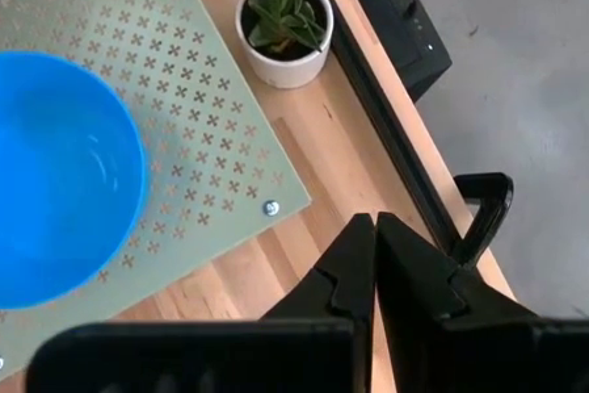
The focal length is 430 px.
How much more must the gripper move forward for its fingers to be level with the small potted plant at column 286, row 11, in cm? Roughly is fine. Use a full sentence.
Measured along the approach axis, the fingertips are short of the small potted plant at column 286, row 11 by 24 cm.
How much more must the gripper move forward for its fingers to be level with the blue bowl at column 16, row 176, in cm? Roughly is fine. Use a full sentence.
Measured along the approach axis, the fingertips are short of the blue bowl at column 16, row 176 by 12 cm.
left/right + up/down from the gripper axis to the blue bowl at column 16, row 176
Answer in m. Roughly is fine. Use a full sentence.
Aligning the claw with the blue bowl at column 16, row 176 in the gripper's frame takes 0.19 m left and 0.04 m down.
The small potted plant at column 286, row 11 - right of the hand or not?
no
